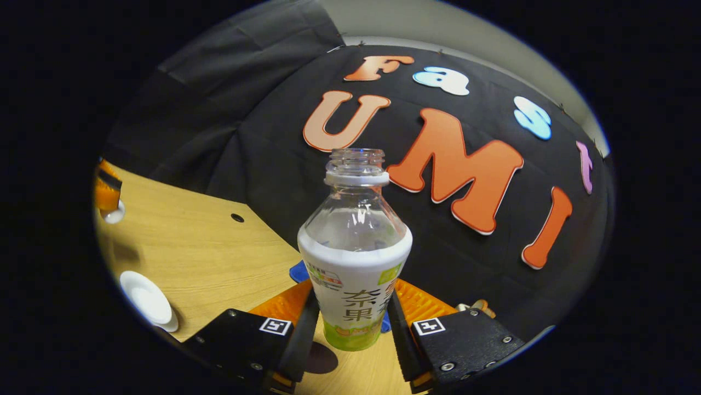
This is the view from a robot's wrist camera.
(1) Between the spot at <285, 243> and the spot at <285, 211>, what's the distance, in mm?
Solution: about 124 millimeters
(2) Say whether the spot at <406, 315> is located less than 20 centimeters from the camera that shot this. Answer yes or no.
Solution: yes
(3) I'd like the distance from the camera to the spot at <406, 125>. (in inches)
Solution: about 17.7 inches
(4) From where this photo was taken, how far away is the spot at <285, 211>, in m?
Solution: about 0.580 meters
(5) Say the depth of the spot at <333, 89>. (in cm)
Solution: about 55.8 centimeters
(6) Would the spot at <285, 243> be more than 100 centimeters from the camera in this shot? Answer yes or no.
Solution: no
